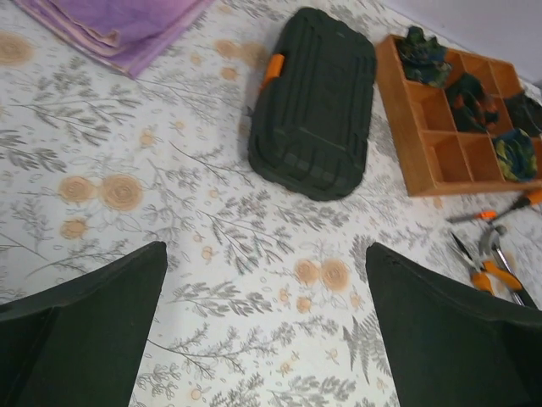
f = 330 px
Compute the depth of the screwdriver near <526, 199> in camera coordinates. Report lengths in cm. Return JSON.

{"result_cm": 60.8}

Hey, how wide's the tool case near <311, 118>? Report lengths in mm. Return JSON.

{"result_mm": 139}

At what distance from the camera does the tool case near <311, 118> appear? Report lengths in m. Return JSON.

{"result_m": 0.373}

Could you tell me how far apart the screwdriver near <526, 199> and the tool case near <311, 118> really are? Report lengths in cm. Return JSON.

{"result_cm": 49.8}

